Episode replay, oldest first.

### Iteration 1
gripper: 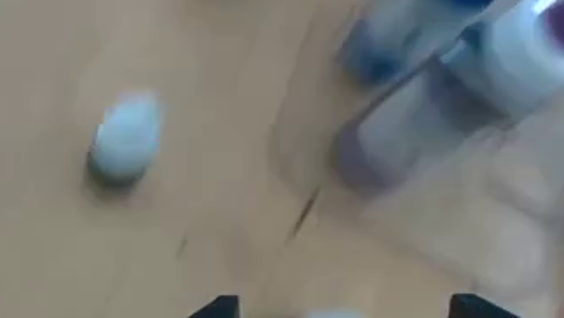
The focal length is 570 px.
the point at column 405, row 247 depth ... 9 inches.

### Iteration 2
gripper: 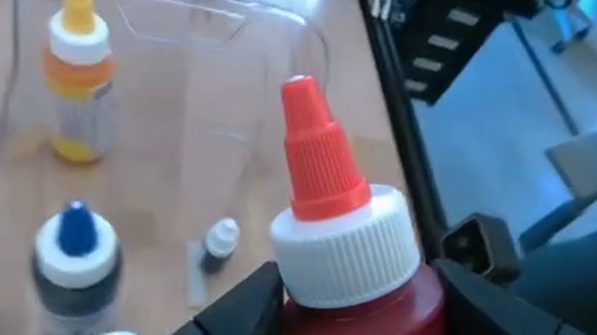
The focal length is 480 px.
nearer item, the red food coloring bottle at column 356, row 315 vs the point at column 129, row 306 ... The red food coloring bottle at column 356, row 315.
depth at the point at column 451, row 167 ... 71 inches.
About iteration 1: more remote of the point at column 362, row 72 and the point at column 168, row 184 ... The point at column 362, row 72.
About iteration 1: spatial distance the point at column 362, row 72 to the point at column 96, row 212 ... 5 inches.

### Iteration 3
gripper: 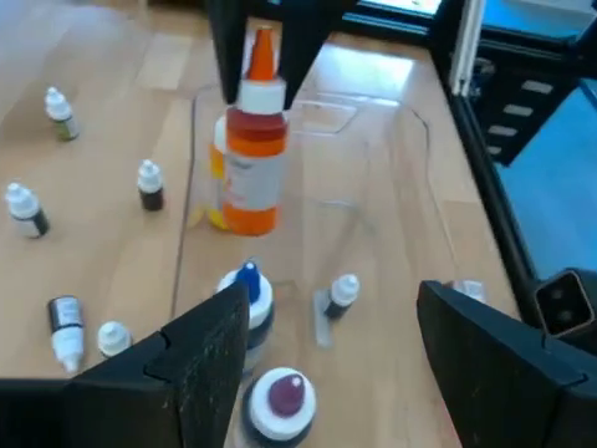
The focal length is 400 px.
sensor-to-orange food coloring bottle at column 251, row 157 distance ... 9 inches.
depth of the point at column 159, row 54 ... 19 inches.
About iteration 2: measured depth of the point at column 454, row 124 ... 78 inches.
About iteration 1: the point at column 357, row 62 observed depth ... 10 inches.
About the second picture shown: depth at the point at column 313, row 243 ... 3 inches.
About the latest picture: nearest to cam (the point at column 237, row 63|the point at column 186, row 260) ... The point at column 237, row 63.
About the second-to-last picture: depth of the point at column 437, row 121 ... 77 inches.
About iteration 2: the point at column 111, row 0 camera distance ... 16 inches.
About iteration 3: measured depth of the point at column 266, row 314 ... 8 inches.
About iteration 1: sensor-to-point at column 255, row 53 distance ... 10 inches.
